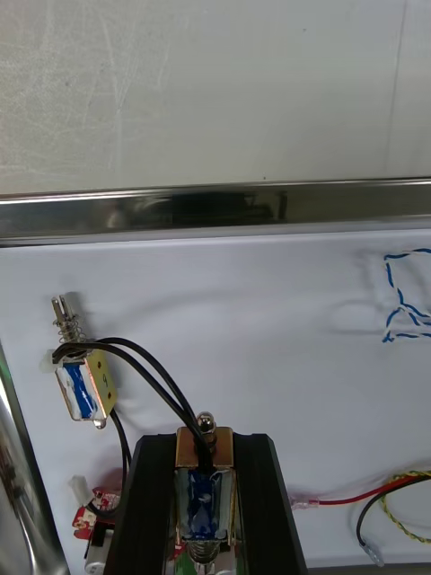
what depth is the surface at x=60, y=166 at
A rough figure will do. I'd estimate 12 cm.
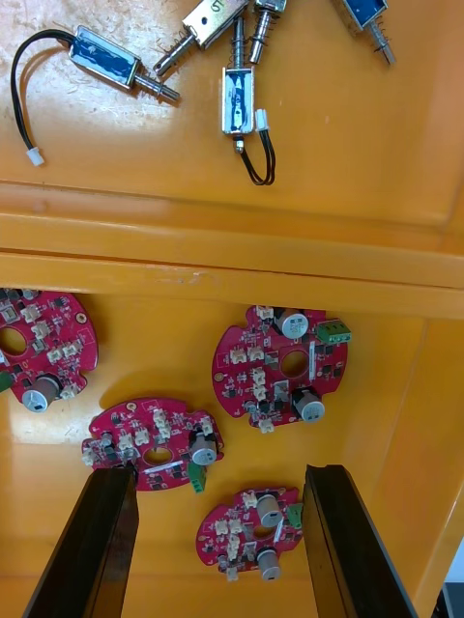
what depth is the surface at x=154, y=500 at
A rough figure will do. I'd estimate 29 cm.
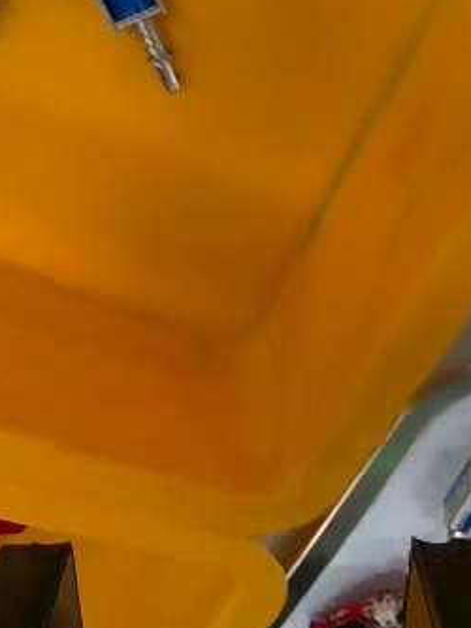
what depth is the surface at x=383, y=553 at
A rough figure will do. I'd estimate 33 cm.
